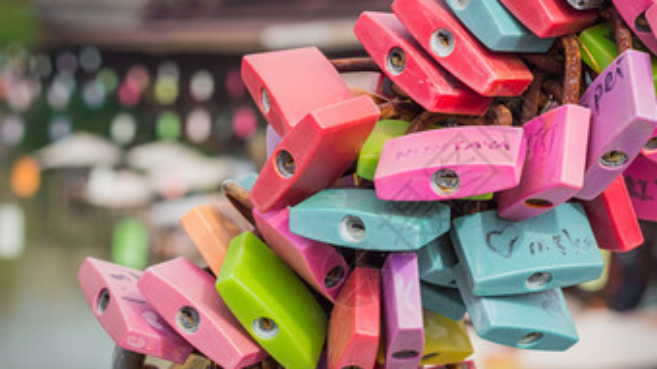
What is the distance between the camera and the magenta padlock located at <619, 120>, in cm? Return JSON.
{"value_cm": 35.4}
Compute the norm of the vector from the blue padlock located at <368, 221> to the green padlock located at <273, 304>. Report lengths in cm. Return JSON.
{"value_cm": 3.8}
